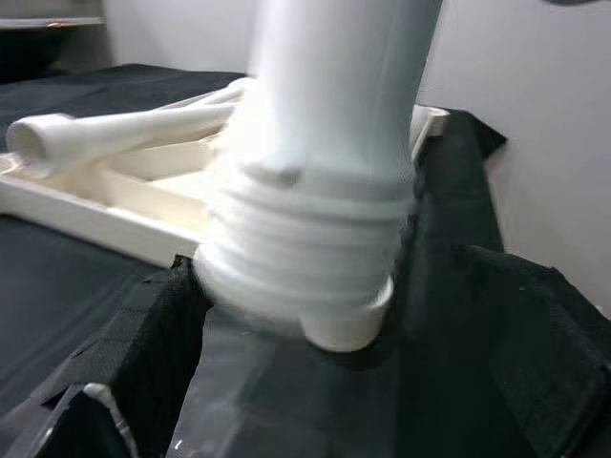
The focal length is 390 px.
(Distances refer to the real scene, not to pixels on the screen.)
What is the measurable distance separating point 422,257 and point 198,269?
258 mm

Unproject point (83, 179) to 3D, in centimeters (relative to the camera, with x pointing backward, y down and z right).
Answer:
(-34.6, -4.8, -20.6)

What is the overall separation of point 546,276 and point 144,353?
0.254ft

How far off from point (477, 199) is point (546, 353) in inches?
14.86

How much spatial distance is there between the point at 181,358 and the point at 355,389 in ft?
0.476

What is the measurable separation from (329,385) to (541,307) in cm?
15.7

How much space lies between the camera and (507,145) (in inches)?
33.02

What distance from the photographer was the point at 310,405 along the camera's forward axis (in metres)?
0.198

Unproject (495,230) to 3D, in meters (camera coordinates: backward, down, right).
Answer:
(-0.362, -0.002, 0.170)

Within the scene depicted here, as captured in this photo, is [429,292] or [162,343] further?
[429,292]

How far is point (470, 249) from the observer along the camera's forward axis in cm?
10.0

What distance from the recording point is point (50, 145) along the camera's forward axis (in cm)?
31.1

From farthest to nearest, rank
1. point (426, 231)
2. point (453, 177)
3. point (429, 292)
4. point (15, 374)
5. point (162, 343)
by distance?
point (453, 177)
point (426, 231)
point (429, 292)
point (15, 374)
point (162, 343)

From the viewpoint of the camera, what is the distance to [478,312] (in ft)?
0.302

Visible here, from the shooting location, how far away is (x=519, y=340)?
0.078m

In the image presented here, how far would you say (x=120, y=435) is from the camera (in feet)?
0.202

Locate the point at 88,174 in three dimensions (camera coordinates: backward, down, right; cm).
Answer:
(-34.8, -5.3, -20.3)

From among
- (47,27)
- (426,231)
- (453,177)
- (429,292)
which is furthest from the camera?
(47,27)

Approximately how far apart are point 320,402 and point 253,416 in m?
0.035

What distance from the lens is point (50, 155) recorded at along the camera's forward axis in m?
0.312

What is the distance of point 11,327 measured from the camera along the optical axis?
9.38 inches

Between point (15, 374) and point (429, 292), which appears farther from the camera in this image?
point (429, 292)

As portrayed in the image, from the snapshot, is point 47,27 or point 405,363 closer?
point 405,363
